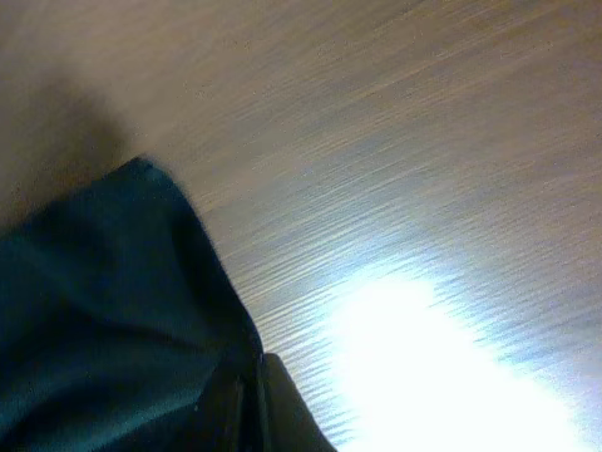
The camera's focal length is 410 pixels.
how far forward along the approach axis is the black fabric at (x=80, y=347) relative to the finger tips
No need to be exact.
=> That'd be 5 centimeters.
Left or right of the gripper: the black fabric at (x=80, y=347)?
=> The black fabric at (x=80, y=347)? left.
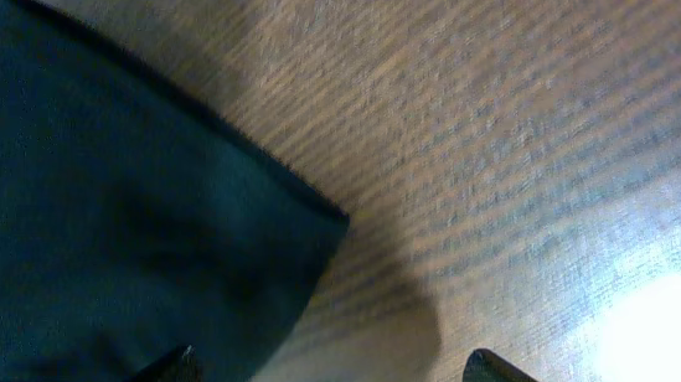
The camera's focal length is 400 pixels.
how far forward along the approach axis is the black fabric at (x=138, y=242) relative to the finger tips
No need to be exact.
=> That'd be 4 centimeters.
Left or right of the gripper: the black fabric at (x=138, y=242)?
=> The black fabric at (x=138, y=242)? left.
